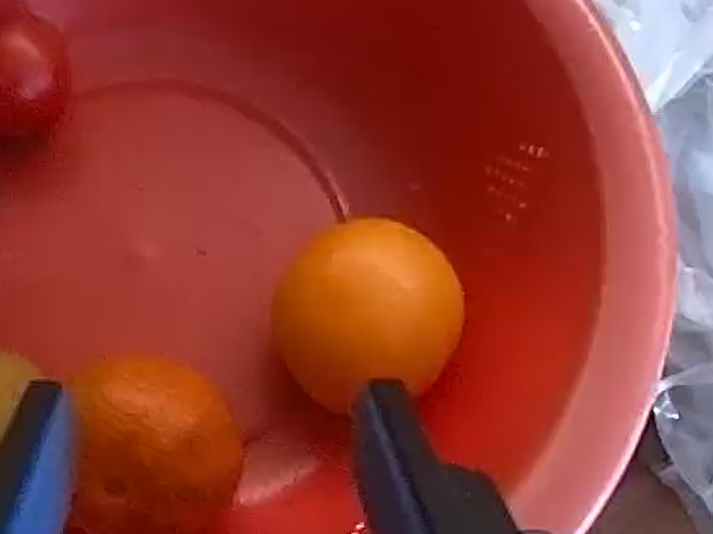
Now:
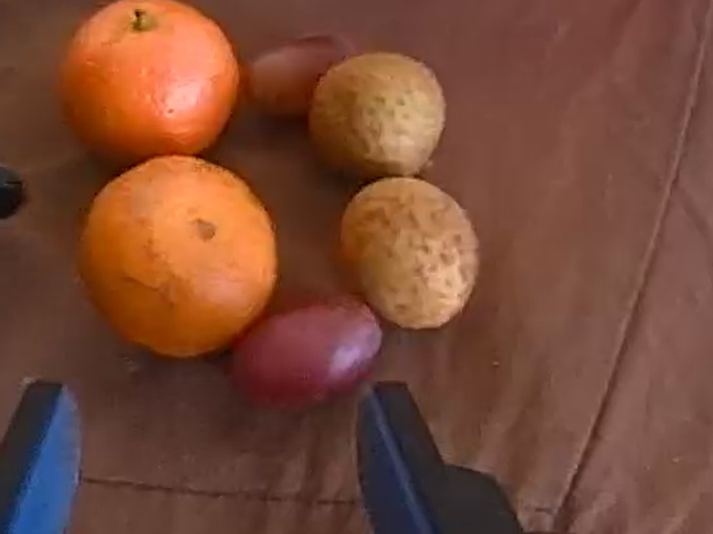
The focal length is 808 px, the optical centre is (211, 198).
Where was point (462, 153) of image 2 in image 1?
out of view
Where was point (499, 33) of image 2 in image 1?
out of view
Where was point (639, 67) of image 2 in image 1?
out of view
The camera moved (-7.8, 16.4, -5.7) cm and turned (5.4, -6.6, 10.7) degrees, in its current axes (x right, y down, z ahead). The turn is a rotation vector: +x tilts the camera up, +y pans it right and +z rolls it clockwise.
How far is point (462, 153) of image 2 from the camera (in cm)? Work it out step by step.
Same point in image 1: out of view, so can't triangulate
Estimated depth: about 16.6 cm
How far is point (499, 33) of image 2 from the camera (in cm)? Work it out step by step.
Same point in image 1: out of view, so can't triangulate
Estimated depth: about 18.3 cm
